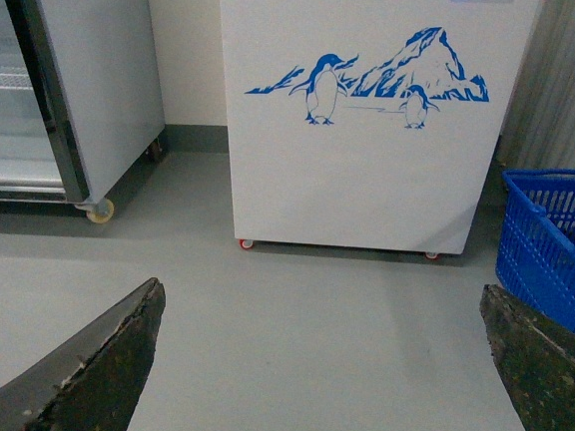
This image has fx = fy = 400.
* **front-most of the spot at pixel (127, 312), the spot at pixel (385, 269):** The spot at pixel (127, 312).
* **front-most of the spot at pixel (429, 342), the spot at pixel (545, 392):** The spot at pixel (545, 392).
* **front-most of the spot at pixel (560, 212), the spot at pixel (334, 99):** The spot at pixel (334, 99).
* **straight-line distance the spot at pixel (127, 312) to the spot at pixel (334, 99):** 69 cm.
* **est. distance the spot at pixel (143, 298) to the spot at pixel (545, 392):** 8 cm.
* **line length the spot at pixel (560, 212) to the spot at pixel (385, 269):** 39 cm.
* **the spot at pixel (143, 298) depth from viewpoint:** 9 cm.
